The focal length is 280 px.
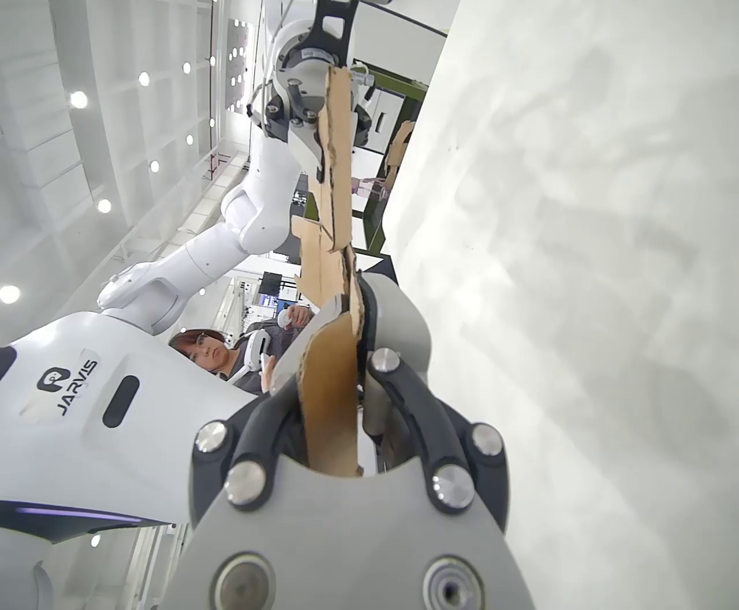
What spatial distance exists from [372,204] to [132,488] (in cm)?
114.7

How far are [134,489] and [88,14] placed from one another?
5.686 m

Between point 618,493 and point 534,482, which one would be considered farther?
point 534,482

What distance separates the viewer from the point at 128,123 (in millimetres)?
4232

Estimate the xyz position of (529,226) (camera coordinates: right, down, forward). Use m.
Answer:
(0.160, -0.057, 0.249)

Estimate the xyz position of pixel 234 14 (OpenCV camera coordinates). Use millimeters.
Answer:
(-2534, -5562, 5208)

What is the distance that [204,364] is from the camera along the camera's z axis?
3.306ft

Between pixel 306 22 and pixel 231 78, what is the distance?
298.37 inches

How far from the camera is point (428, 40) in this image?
119.0 centimetres

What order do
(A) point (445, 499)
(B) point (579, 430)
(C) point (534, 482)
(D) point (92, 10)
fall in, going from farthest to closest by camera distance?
(D) point (92, 10), (C) point (534, 482), (B) point (579, 430), (A) point (445, 499)

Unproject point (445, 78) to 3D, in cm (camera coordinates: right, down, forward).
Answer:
(14.8, -35.4, 44.8)

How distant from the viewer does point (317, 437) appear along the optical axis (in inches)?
3.13

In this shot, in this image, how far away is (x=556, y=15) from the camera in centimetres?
23.0

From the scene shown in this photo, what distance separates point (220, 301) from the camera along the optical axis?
5.692 meters

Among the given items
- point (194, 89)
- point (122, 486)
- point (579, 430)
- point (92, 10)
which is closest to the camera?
point (579, 430)

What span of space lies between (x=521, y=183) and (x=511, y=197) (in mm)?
16

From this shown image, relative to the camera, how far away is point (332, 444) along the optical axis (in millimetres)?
84

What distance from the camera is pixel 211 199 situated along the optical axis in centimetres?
621.5

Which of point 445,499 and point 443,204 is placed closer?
point 445,499

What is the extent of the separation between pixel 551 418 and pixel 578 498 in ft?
0.178

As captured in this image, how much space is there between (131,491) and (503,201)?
556mm

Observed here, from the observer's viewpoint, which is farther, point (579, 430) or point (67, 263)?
point (67, 263)

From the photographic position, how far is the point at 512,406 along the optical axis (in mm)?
239
